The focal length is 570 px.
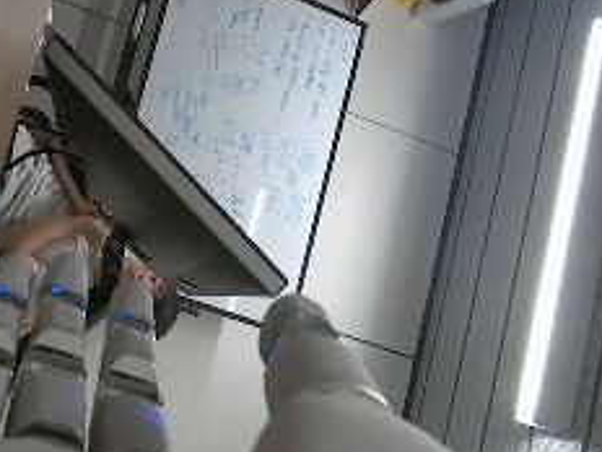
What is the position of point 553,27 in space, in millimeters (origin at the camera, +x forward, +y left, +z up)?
(2609, -920, 680)

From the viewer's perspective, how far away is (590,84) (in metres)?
2.15

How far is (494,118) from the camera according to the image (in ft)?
8.97

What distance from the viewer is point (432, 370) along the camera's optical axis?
247.3cm

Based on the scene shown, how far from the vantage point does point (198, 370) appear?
2.27 metres

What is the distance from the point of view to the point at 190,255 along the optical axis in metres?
0.73

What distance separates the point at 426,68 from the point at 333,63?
1.986ft

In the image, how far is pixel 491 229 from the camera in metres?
2.48

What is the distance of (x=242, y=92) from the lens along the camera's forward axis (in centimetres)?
232.2

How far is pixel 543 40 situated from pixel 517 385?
1293mm

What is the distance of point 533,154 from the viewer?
2431mm

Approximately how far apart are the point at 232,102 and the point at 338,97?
1.414ft

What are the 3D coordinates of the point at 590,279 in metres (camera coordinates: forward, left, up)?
(1.970, -0.832, -0.165)

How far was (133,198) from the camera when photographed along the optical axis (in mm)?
719

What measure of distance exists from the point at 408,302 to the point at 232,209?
2.986 feet

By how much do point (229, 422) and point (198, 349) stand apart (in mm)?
301

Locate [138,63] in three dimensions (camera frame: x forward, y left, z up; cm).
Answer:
(225.1, 64.4, 58.5)

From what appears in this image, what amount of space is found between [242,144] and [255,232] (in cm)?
32.4
